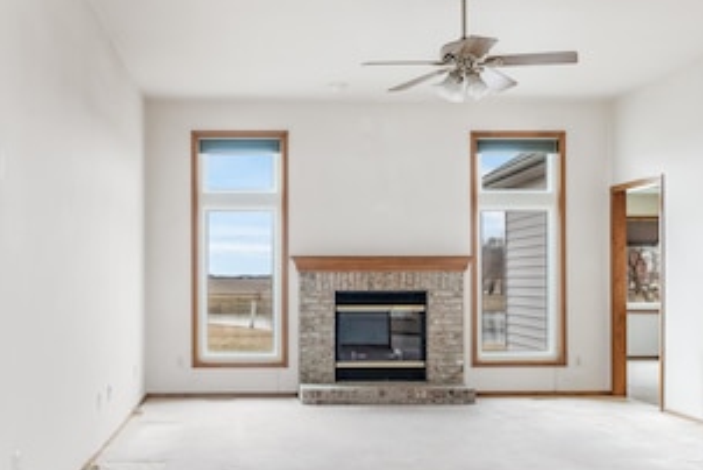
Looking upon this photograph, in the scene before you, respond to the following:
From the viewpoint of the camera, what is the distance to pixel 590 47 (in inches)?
244

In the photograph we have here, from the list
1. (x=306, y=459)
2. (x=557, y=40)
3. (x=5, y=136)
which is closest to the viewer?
(x=5, y=136)

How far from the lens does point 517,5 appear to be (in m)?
5.21

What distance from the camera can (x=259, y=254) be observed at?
300 inches

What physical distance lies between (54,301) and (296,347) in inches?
160

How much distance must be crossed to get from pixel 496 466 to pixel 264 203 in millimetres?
3805

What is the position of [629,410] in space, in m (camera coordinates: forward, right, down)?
(6.99, 2.40, 1.56)

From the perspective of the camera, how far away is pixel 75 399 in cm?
406

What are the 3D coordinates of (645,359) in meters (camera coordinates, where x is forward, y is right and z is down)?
(12.41, 4.49, 1.96)

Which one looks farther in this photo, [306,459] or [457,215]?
[457,215]

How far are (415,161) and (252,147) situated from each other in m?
1.62

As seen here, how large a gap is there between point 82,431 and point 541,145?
552 cm

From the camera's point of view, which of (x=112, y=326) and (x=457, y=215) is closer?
(x=112, y=326)

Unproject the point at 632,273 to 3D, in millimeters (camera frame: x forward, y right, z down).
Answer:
(12708, 4348, 642)

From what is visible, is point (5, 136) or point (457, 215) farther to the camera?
point (457, 215)

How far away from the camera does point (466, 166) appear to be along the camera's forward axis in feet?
25.8

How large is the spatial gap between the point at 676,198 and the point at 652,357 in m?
6.37

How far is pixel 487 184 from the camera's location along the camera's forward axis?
316 inches

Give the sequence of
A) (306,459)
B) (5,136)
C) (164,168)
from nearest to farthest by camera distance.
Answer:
(5,136) → (306,459) → (164,168)

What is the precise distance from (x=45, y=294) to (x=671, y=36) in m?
4.79

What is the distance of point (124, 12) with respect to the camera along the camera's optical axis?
498 cm

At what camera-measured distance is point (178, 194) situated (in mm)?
7410

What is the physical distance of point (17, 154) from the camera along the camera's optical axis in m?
3.05
